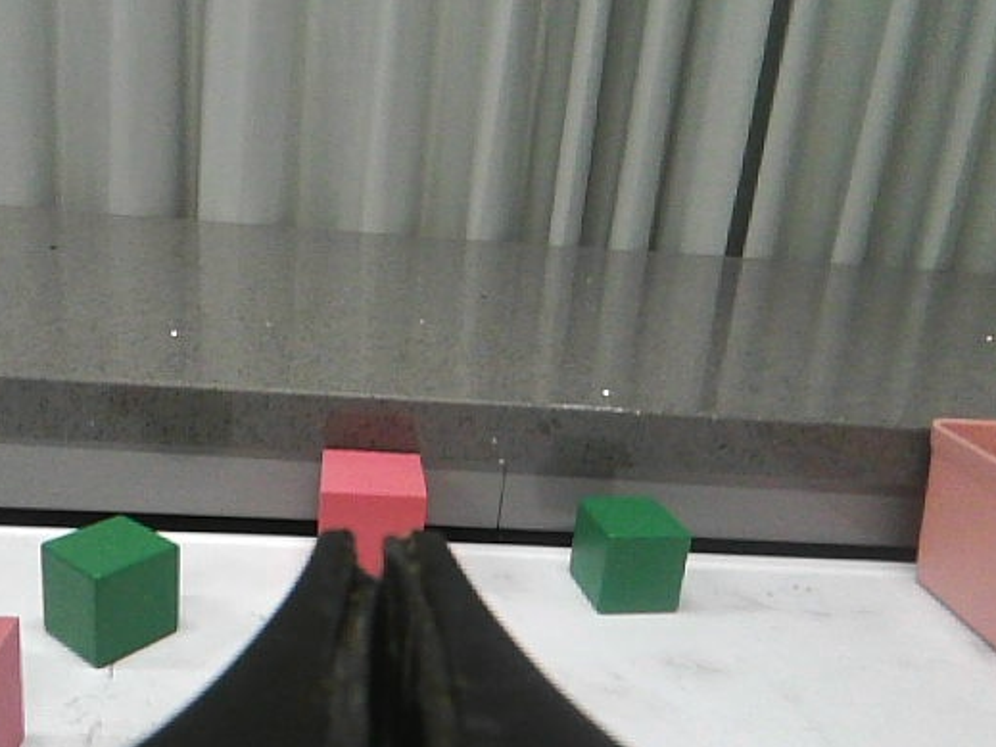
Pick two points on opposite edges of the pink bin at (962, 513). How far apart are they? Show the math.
Actual size: about 11.8 cm
Edges: (960, 419), (960, 617)
Size in pixels = 617 - 419 = 198 px
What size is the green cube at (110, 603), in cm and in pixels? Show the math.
Actual size: about 7.1 cm
Edges: (107, 519), (113, 661)
Size in pixels = sqrt((113 - 107)^2 + (661 - 519)^2) = 142 px
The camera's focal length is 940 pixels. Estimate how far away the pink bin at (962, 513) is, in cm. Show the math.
Distance = focal length * actual size / size in pixels = 940 * 11.8 / 198 = 56.0 cm
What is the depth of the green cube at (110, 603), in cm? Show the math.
Distance = focal length * actual size / size in pixels = 940 * 7.1 / 142 = 47.0 cm
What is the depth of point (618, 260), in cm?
111.0
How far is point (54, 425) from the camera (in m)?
0.571
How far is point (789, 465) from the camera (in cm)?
59.6
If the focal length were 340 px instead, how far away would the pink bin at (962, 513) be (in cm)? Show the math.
Distance = focal length * actual size / size in pixels = 340 * 11.8 / 198 = 20.3 cm
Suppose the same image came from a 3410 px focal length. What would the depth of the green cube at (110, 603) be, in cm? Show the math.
Distance = focal length * actual size / size in pixels = 3410 * 7.1 / 142 = 170.5 cm
